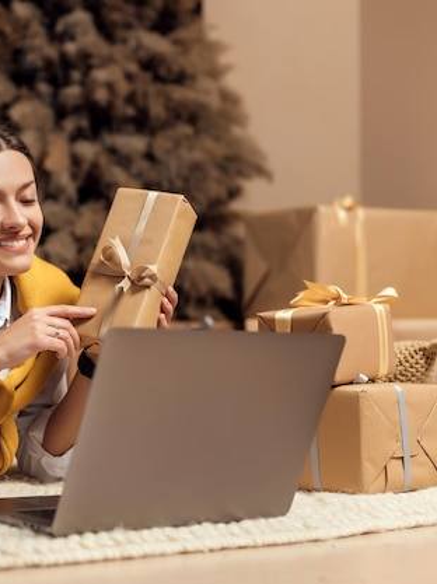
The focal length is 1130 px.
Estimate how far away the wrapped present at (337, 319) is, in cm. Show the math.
Opposite edges: (258, 330), (392, 330)
Real size ≈ 18.1 cm
Size in pixels = 392 - 258 = 134 px
Distance = focal length · real size / size in pixels = 1130 · 18.1 / 134 = 152.6 cm
